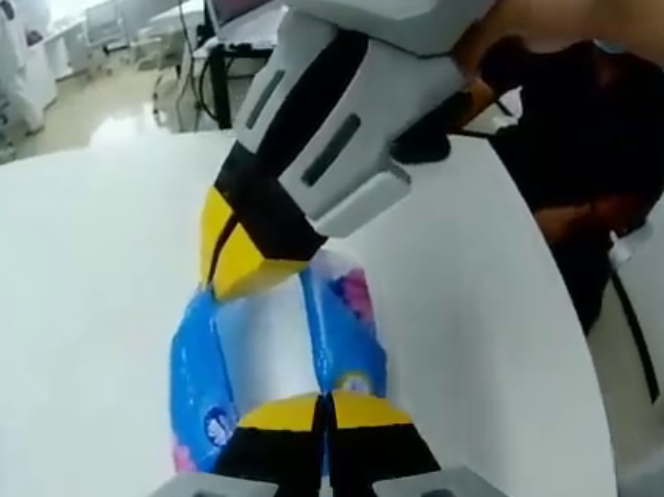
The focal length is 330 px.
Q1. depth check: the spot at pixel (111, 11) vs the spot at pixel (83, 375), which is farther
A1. spot at pixel (111, 11)

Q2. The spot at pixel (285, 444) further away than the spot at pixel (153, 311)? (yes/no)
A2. No

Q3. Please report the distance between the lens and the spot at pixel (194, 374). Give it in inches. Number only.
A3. 4.8

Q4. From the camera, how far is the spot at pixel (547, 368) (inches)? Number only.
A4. 9.2

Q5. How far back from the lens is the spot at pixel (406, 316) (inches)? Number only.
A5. 10.5

